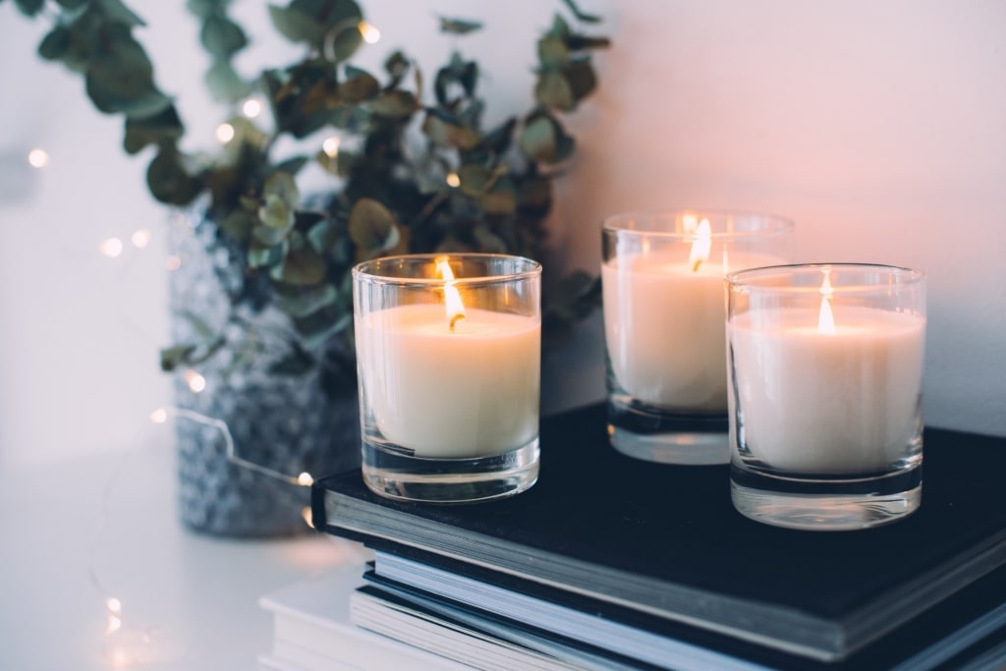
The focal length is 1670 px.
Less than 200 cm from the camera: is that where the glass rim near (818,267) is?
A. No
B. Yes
B.

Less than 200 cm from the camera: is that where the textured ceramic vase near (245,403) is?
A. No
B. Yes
B.

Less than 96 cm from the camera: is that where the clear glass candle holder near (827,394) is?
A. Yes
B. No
A.

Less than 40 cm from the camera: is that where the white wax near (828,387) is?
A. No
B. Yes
A.

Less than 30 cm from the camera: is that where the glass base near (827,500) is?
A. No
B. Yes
A.

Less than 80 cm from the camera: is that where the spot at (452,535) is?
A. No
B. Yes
B.

